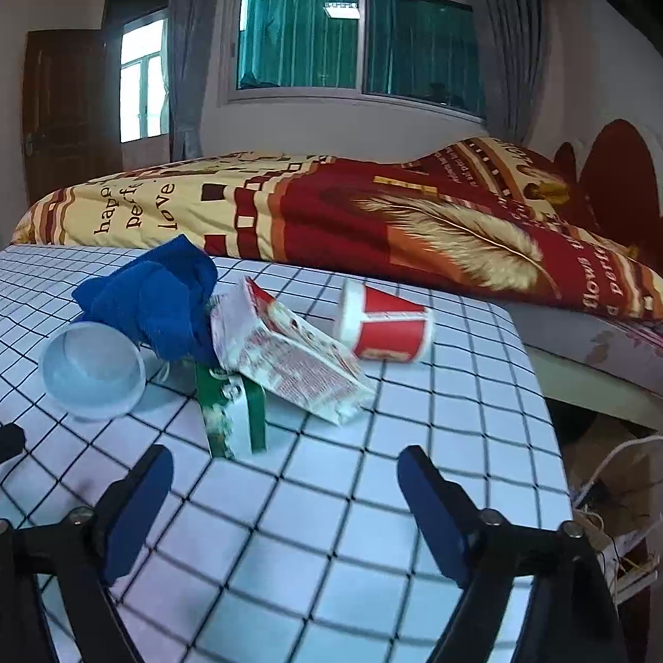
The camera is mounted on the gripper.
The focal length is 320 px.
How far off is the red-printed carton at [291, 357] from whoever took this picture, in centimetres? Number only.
17.6
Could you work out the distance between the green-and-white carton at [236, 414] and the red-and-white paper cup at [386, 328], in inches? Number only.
5.6
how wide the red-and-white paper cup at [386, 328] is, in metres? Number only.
0.058
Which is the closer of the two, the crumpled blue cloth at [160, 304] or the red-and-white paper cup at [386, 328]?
crumpled blue cloth
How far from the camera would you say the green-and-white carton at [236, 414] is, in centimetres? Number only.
17.8
